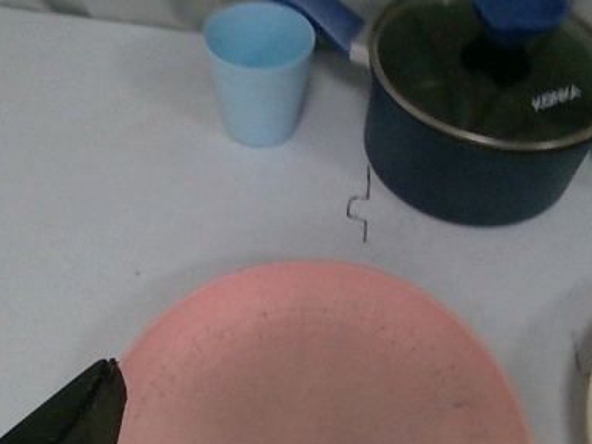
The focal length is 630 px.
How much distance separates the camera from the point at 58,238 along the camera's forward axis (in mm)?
420

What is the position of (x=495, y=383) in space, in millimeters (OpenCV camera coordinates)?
(110, 89, 339)

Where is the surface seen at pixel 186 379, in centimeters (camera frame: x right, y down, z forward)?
(-6.2, 8.9, 35.2)

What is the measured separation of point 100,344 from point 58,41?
0.971 ft

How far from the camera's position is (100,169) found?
0.457 metres

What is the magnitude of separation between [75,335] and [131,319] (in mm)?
34

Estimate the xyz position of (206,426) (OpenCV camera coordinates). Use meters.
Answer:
(-0.048, 0.111, 0.339)

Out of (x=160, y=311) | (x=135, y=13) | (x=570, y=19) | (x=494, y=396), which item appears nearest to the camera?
(x=494, y=396)

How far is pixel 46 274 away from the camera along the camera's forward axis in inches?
15.86

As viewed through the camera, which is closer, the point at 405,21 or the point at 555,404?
the point at 555,404

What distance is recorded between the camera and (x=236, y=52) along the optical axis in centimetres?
45.4

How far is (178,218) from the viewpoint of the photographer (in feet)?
1.422

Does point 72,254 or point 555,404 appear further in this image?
point 72,254

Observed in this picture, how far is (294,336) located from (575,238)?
0.216 metres

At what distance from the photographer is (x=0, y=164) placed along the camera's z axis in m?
0.457

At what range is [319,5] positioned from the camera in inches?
17.31

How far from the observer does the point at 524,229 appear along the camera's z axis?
0.438m

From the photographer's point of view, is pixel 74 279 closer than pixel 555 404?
No

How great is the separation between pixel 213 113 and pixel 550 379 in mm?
311

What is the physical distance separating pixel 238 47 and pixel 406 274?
0.202m

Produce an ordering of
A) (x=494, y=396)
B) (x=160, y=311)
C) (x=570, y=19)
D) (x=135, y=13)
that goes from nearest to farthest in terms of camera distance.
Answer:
(x=494, y=396) < (x=160, y=311) < (x=570, y=19) < (x=135, y=13)

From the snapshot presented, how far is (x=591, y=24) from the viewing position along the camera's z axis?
46.4cm

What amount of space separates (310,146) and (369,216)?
3.07 inches
